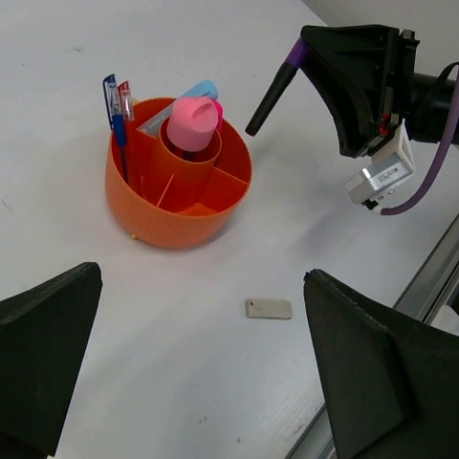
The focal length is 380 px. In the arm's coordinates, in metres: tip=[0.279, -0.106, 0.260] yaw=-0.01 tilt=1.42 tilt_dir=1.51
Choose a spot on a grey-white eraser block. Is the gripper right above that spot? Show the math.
Grey-white eraser block: at (258, 308)
Spot straight below the gripper: (127, 377)
Error right in the image ≈ 0.135 m
Error up in the image ≈ 0.079 m
Image right, in the arm's axes = (cos(yaw), sin(yaw)) = (cos(-0.01), sin(-0.01)) = (1.000, -0.010)
Image up, in the arm's axes = (-sin(yaw), cos(yaw)) = (0.010, 1.000)
Move = error right · image right + error up · image up = 0.135 · (1.000, -0.010) + 0.079 · (0.010, 1.000) = (0.136, 0.078) m
Goal = tip + move = (0.279, -0.106) + (0.136, 0.078) = (0.415, -0.028) m
Distance to move = √(0.136² + 0.078²) = 0.157 m
Lined up (within 0.02 m)? 0.157 ≥ 0.02, so no
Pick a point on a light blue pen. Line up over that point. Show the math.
Light blue pen: at (206, 88)
Spot straight below the gripper: (127, 377)
Error right in the image ≈ 0.030 m
Error up in the image ≈ 0.252 m
Image right, in the arm's axes = (cos(yaw), sin(yaw)) = (cos(-0.01), sin(-0.01)) = (1.000, -0.010)
Image up, in the arm's axes = (-sin(yaw), cos(yaw)) = (0.010, 1.000)
Move = error right · image right + error up · image up = 0.030 · (1.000, -0.010) + 0.252 · (0.010, 1.000) = (0.033, 0.252) m
Goal = tip + move = (0.279, -0.106) + (0.033, 0.252) = (0.312, 0.146) m
Distance to move = √(0.033² + 0.252²) = 0.254 m
Lined up before the move (within 0.02 m)? 0.254 ≥ 0.02, so no
